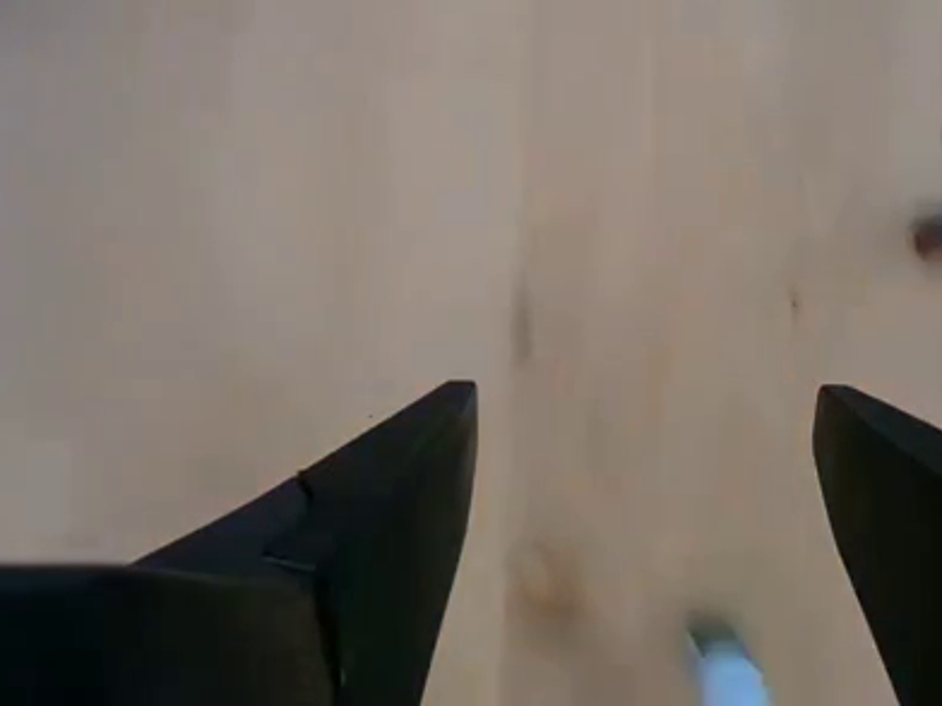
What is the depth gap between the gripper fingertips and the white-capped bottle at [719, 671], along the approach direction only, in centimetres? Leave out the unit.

7.1

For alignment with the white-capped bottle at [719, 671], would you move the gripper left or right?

right

